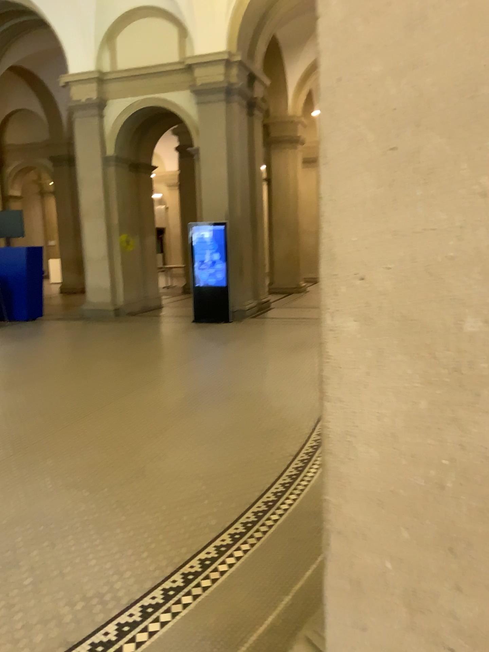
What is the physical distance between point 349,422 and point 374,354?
0.17m

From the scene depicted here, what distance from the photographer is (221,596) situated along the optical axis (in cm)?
217

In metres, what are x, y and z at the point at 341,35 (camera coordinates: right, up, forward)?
(0.19, 0.58, 1.09)

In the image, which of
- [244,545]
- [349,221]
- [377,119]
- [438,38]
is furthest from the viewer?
[244,545]

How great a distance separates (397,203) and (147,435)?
332cm

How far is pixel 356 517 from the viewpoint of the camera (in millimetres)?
1191

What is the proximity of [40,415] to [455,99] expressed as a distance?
425cm

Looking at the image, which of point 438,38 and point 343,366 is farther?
point 343,366

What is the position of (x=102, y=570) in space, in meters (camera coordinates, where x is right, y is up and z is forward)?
(-0.62, -1.07, 2.35)

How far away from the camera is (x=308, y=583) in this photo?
2221 mm

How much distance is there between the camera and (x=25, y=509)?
292cm

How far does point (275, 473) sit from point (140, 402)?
72.5 inches

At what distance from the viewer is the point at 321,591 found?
7.04ft

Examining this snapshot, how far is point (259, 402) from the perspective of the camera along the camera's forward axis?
4.71m

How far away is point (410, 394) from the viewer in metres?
1.06

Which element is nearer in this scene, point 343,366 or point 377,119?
point 377,119

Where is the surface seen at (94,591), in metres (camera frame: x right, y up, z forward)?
(-0.62, -1.09, 2.21)

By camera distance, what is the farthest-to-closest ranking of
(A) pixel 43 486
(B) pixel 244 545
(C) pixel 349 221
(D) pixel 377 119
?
(A) pixel 43 486, (B) pixel 244 545, (C) pixel 349 221, (D) pixel 377 119

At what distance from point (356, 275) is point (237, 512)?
6.71 feet

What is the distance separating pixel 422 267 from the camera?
3.28 feet

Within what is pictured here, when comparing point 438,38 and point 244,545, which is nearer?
point 438,38

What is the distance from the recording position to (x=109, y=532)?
2658 millimetres

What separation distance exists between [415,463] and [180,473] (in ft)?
8.08
